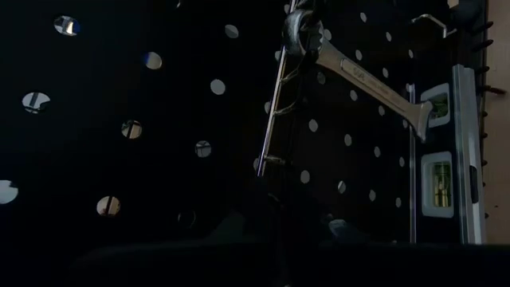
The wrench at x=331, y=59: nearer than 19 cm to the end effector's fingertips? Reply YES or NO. YES
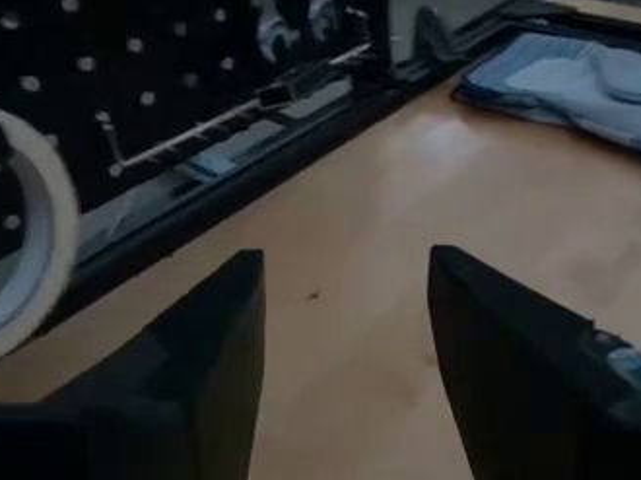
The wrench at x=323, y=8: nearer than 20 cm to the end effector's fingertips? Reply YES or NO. NO
